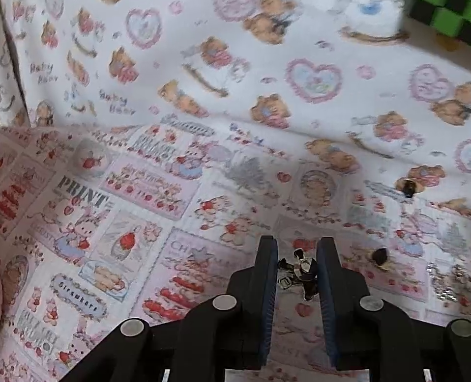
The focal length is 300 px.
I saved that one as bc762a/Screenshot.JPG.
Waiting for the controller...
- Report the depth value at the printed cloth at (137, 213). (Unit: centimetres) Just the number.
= 20
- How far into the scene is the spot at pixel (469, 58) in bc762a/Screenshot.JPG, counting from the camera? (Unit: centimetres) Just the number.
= 12
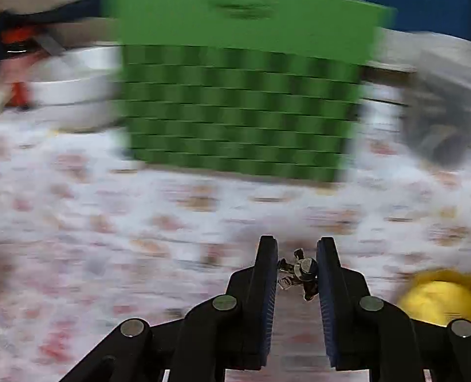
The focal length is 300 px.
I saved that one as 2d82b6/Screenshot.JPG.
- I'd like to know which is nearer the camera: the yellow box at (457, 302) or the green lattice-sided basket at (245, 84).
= green lattice-sided basket
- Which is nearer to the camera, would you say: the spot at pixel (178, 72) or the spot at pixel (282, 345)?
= spot at pixel (178, 72)
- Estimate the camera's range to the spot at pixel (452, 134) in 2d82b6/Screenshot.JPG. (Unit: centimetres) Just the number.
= 22
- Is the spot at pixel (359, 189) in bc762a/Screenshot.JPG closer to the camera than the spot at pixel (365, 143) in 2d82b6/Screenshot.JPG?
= yes
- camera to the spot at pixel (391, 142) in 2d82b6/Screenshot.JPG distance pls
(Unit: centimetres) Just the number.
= 27
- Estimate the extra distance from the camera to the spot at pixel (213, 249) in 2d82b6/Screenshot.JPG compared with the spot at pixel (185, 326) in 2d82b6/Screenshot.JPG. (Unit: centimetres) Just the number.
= 24
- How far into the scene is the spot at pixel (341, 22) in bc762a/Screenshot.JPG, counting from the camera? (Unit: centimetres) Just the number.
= 14
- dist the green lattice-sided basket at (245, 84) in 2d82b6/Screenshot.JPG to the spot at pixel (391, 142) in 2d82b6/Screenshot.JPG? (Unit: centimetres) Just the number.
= 17
